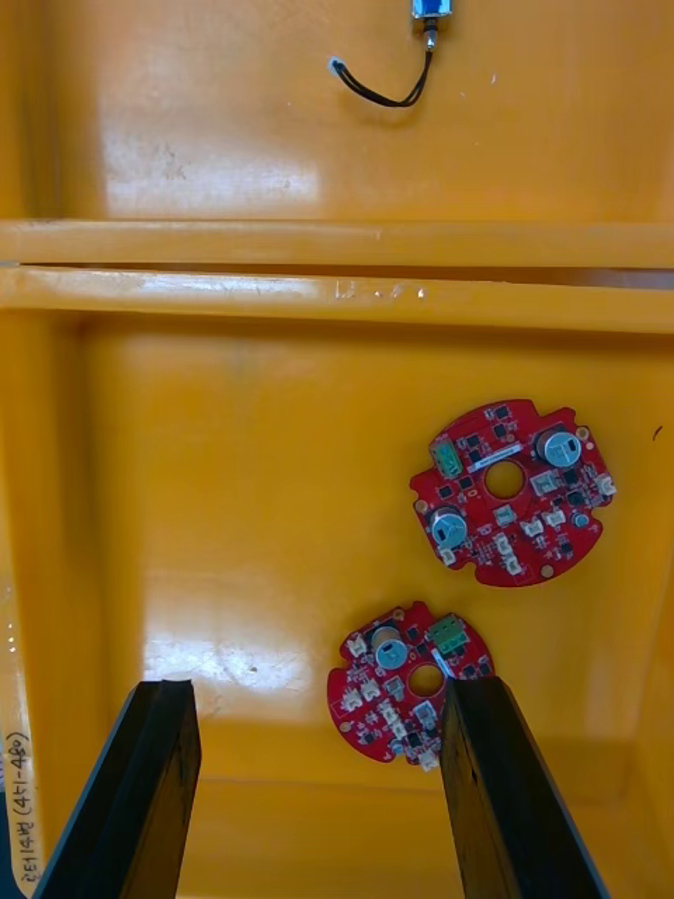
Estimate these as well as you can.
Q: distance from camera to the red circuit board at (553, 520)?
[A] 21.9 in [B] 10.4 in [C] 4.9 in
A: B
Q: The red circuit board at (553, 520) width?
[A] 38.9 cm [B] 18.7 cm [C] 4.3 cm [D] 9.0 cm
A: D
